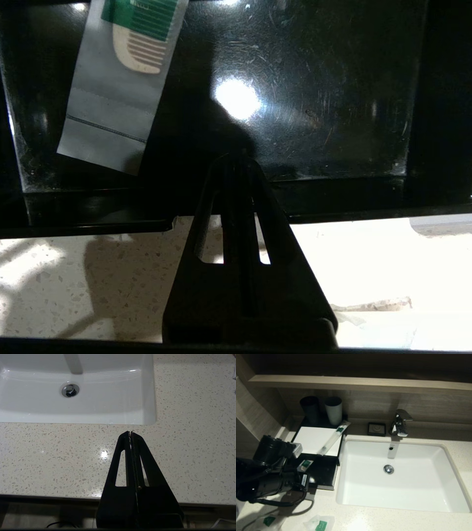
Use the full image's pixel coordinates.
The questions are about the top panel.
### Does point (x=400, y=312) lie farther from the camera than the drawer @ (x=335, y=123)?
yes

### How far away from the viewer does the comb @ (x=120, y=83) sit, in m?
0.152 m

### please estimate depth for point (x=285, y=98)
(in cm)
16.6 cm

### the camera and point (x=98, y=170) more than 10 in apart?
no

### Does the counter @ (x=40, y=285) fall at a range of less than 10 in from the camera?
yes

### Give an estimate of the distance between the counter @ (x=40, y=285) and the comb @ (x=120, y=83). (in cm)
12.5 cm

